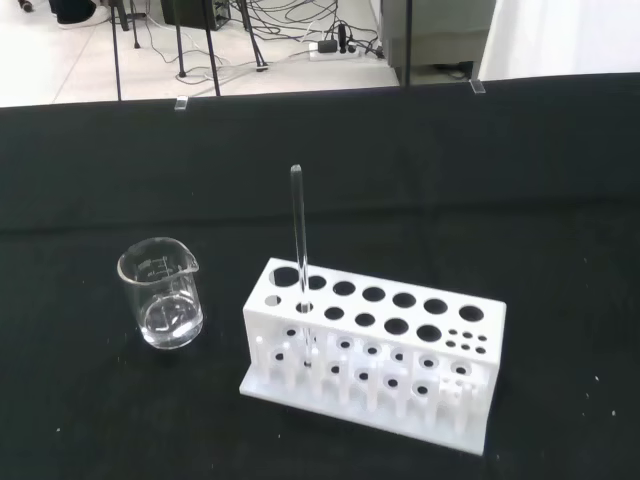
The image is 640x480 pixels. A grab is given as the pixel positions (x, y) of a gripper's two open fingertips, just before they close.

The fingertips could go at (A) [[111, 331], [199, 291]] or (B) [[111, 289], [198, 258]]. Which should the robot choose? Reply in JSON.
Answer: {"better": "B", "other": "finger_hits_object"}

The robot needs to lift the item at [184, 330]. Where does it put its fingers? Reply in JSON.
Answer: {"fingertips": [[115, 294], [206, 267]]}

